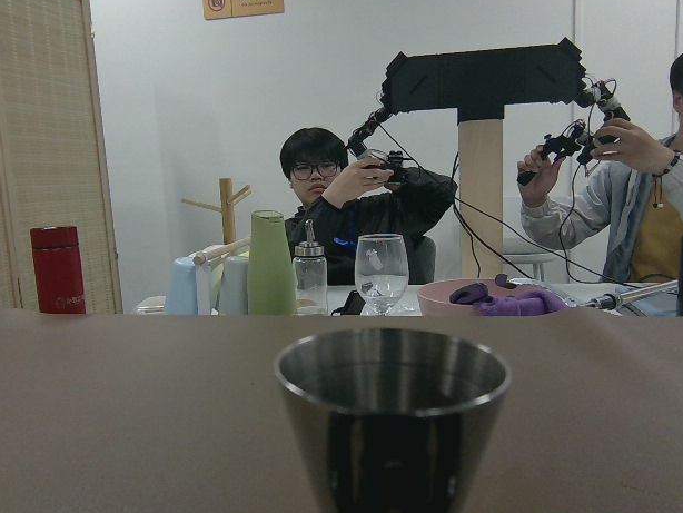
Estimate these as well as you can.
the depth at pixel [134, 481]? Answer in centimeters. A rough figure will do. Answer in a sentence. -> The distance between the lens and pixel [134, 481] is 31 cm.
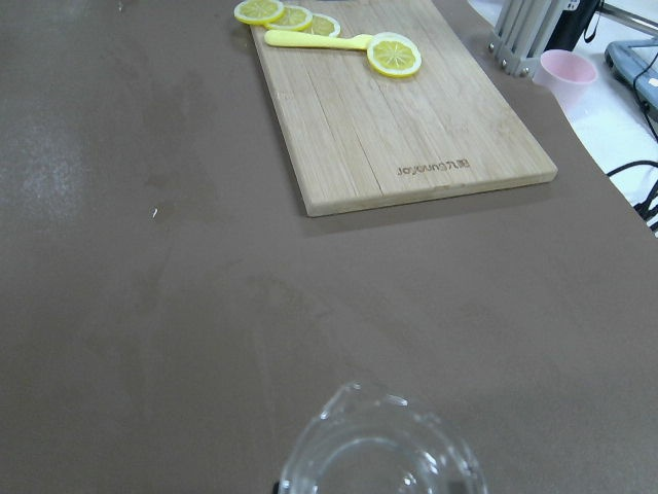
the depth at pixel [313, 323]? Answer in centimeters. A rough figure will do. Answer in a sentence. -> The distance between the lens and pixel [313, 323] is 34 cm.
